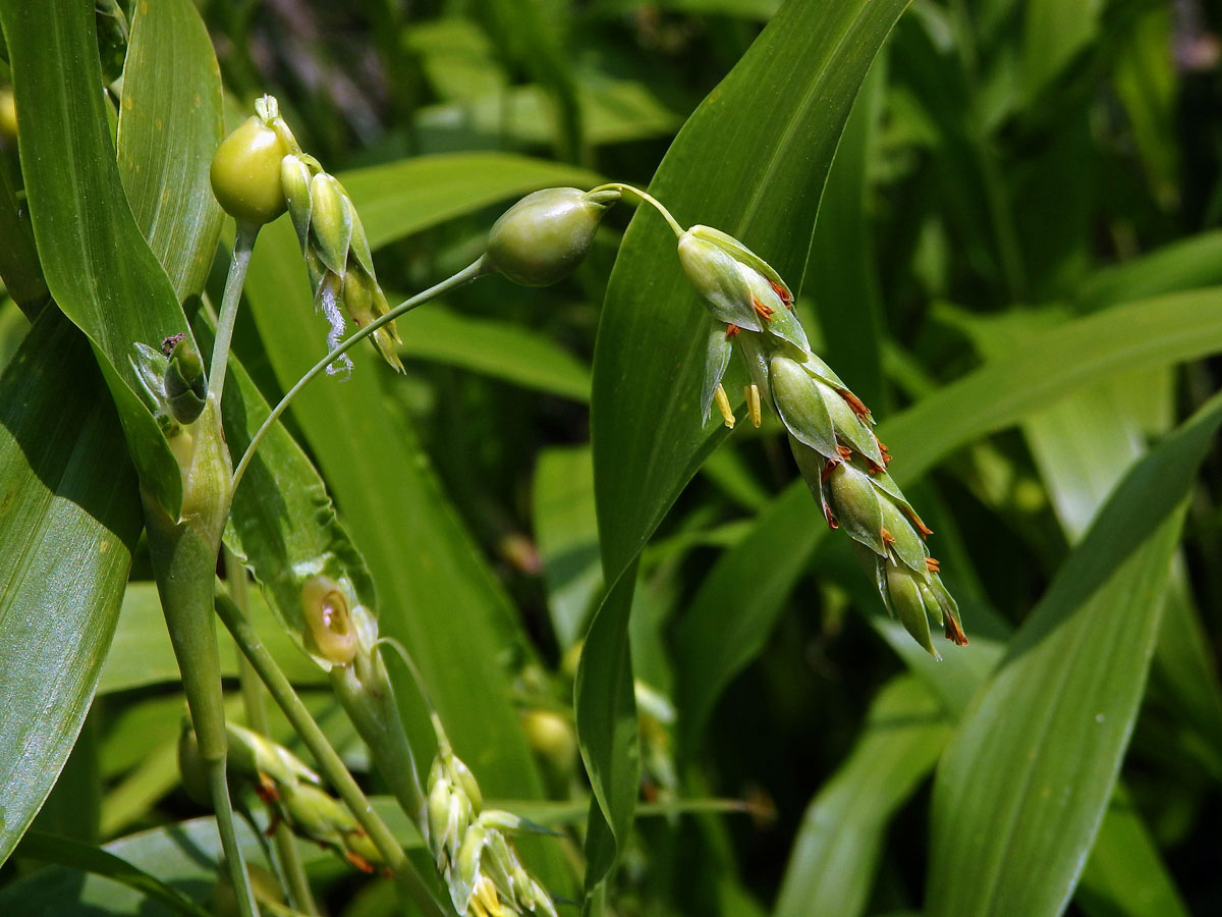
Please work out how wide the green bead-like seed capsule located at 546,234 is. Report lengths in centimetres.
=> 0.7 centimetres
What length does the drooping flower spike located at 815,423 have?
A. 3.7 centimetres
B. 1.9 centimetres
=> A
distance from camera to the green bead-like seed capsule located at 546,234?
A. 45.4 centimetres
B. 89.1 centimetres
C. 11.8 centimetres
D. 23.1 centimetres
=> C
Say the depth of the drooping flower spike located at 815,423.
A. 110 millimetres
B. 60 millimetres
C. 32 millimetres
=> A
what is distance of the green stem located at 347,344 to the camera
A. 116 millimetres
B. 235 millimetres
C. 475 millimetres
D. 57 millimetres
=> A
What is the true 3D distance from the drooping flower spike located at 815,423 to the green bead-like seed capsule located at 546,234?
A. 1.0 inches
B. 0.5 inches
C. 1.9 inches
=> A
